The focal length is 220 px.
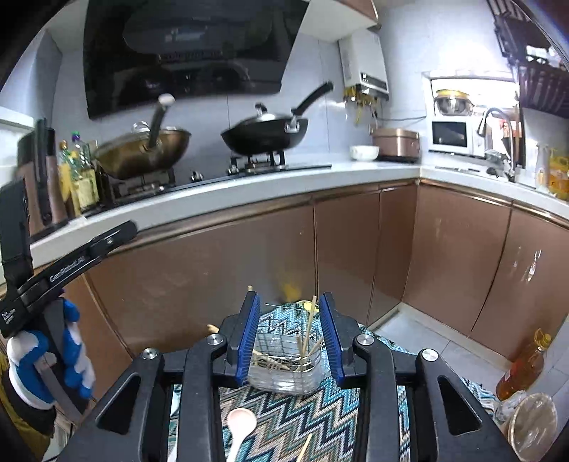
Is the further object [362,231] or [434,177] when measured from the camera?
[434,177]

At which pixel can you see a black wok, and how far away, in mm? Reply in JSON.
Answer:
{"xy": [265, 133], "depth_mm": 624}

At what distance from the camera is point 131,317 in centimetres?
37.6

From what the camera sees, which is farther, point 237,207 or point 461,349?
point 461,349

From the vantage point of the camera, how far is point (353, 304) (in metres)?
0.804

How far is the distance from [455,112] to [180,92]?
1.506 meters

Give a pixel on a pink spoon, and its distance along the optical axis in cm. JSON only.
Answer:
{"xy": [241, 425], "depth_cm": 26.4}

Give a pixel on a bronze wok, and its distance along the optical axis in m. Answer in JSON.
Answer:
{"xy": [142, 149], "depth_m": 0.434}

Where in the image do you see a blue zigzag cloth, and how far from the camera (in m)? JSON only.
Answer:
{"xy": [285, 419], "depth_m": 0.285}

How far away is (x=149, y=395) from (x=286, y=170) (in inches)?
24.14

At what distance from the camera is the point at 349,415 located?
280 millimetres

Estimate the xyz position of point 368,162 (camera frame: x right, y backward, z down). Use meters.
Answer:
(0.450, -1.141, -0.457)

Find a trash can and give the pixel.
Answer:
[532, 423]

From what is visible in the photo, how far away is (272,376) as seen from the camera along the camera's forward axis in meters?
0.313

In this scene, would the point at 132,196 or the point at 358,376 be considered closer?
the point at 358,376

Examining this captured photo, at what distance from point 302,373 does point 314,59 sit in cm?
148.5

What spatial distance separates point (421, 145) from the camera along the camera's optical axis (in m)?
1.192

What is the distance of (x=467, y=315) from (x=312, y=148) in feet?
3.930

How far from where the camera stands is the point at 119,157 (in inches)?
16.58

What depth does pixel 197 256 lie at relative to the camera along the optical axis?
429mm

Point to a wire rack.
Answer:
(285, 359)

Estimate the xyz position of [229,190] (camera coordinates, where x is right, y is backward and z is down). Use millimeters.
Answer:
(-120, -423, -104)

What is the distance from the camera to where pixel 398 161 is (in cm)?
117.8
